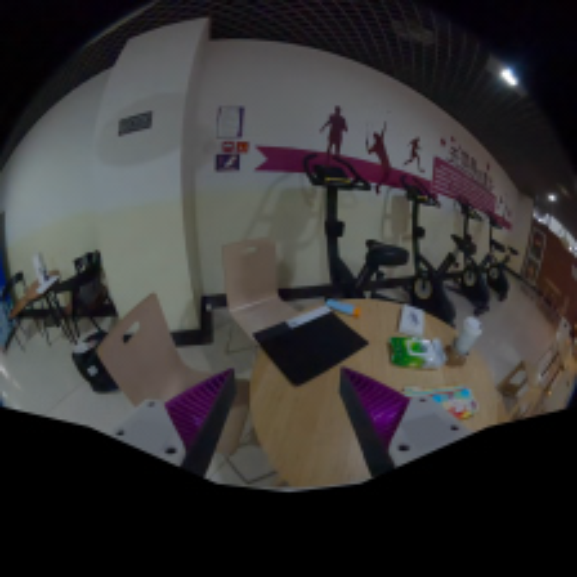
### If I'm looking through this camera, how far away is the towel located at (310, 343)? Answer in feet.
2.4

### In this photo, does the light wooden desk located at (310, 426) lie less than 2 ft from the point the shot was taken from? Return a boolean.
True

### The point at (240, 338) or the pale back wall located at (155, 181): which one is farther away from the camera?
point at (240, 338)

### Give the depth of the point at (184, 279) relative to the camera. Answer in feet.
4.8

